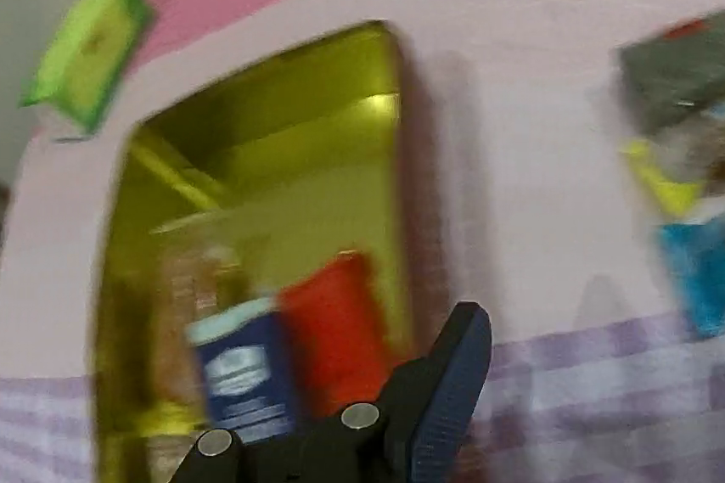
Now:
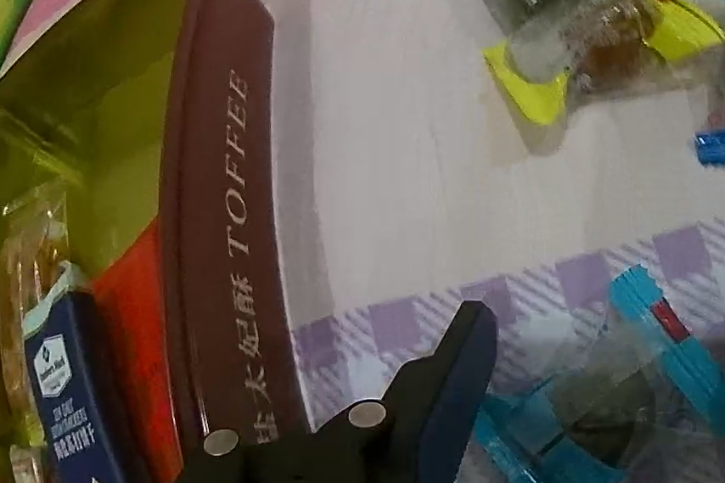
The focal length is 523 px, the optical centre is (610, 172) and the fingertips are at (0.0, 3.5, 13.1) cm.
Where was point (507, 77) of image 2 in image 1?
[647, 174]
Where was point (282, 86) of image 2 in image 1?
[445, 156]
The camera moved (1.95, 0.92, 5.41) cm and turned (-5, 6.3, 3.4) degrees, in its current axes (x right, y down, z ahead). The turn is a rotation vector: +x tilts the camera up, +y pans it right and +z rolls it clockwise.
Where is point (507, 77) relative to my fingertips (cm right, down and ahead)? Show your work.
In image 1: (647, 174)
Lens distortion: small
Corrected for the turn = (647, 174) rotated by (5, -6.3, -3.4) degrees = (588, 128)
Parallax in x = 588 - 507 = 81 px
Pixels from centre = 588 - 610 = -22 px
Depth = (focal length * move right - pixels from centre * move ahead) / parallax = (523 * 1.95 - (-22) * 5.41) / 81 = (1019.85 - (-119.02)) / 81 = 1138.87 / 81 = 14.1 cm
Right of the camera = (x - centre x) * depth / focal length = (507 - 610) * 14.1 / 523 = -2.8 cm
Down from the camera = (y - centre y) * depth / focal length = (77 - 172) * 14.1 / 523 = -2.6 cm
Offset = (right, down, depth) - fingertips = (-2.8, -2.6, 14.1) - (0.0, 3.5, 13.1) = (-2.8, -6.1, 1.0) cm
Is that point where the fingertips would close? no
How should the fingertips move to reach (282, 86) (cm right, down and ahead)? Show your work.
In image 1: (445, 156)
Lens distortion: too large to triangulate
Estimated depth ~ 14.9 cm
Right of the camera ~ -11.0 cm
Down from the camera ~ -2.9 cm
Offset = (right, down, depth) - fingertips = (-11.0, -2.9, 14.9) - (0.0, 3.5, 13.1) = (-11.0, -6.4, 1.8) cm
Is that point where the fingertips would close? no
